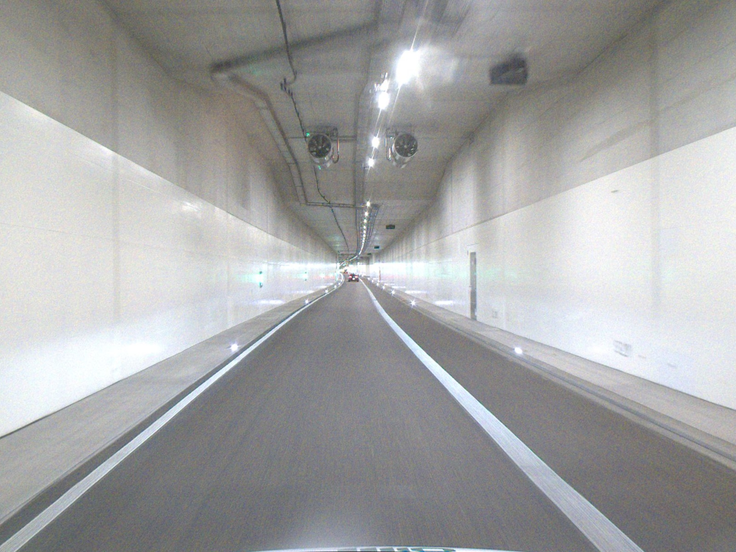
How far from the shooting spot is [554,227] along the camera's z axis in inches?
609

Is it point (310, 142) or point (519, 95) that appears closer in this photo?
point (519, 95)

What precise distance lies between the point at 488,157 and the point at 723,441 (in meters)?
16.1

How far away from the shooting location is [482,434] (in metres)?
7.23

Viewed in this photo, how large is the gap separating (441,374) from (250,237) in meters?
14.5

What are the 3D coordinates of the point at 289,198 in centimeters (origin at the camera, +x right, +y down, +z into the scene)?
(-385, -361, 3609)

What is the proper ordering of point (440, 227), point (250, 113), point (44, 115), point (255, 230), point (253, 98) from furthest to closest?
point (440, 227) → point (255, 230) → point (250, 113) → point (253, 98) → point (44, 115)

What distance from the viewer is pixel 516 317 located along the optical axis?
1919 centimetres

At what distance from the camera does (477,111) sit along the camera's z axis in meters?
22.0

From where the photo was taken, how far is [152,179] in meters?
12.0

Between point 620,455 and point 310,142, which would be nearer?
point 620,455

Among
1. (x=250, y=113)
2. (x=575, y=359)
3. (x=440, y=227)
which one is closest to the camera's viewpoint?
(x=575, y=359)

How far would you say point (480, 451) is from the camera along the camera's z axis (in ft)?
21.6

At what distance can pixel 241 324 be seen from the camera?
22.1 metres

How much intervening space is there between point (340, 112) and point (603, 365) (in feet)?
39.2

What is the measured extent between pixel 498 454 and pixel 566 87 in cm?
969

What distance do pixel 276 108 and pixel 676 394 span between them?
14.3 metres

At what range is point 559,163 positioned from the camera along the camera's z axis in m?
15.0

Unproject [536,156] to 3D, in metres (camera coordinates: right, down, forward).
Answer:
(3.77, -2.56, 16.68)

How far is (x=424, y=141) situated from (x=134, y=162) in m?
17.0

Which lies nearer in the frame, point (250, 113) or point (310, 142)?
point (250, 113)

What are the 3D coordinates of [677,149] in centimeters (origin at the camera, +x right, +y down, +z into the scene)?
(407, -158, 980)

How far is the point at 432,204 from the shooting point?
3736cm
